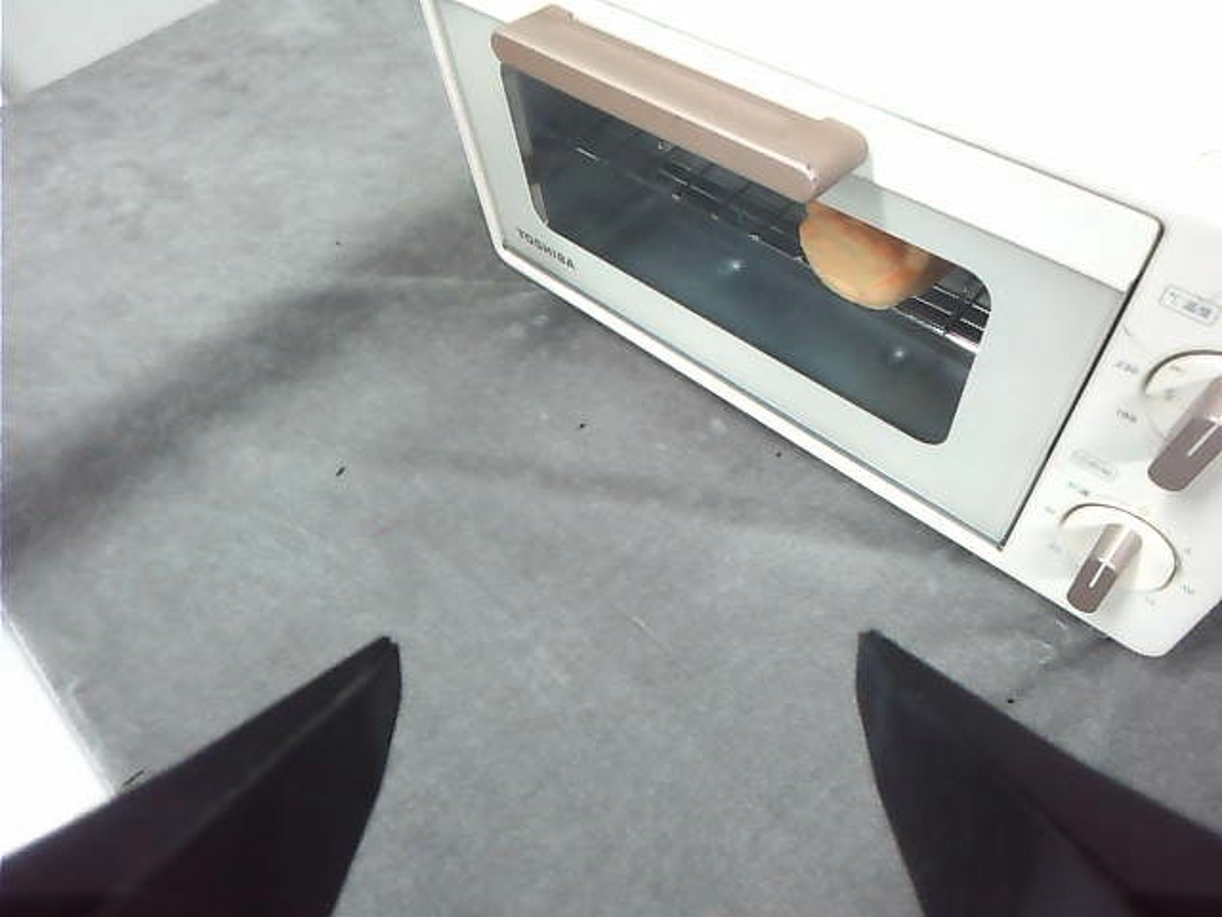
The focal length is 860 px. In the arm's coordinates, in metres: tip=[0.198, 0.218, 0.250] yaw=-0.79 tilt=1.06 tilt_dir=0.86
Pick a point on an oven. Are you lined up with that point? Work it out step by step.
Oven: pixel (1032, 213)
Spot straight below the gripper: below the picture
Offset right in the picture ~ 0.102 m
Offset up in the picture ~ 0.141 m
Picture right, in the arm's axes = (cos(yaw), sin(yaw)) = (cos(-0.79), sin(-0.79)) = (0.704, -0.710)
Picture up, in the arm's axes = (-sin(yaw), cos(yaw)) = (0.710, 0.704)
Move = offset right * picture right + offset up * picture up = 0.102 * (0.704, -0.710) + 0.141 * (0.710, 0.704) = (0.172, 0.027) m
New position = tip + move = (0.198, 0.218) + (0.172, 0.027) = (0.370, 0.245) m
Length of the move = sqrt(0.172**2 + 0.027**2) = 0.174 m
Lined up (within 0.02 m)? 0.174 >= 0.02, so no
